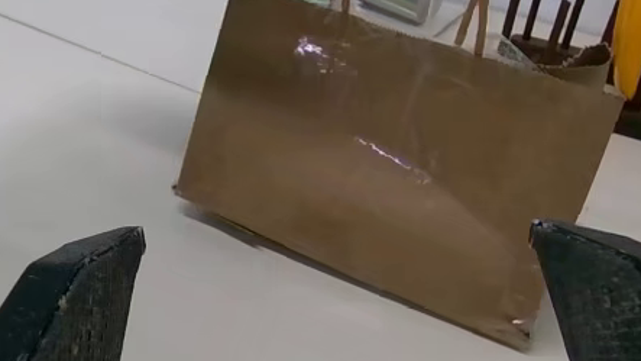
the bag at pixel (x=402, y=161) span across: 121 mm.
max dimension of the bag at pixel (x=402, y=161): 192 mm.
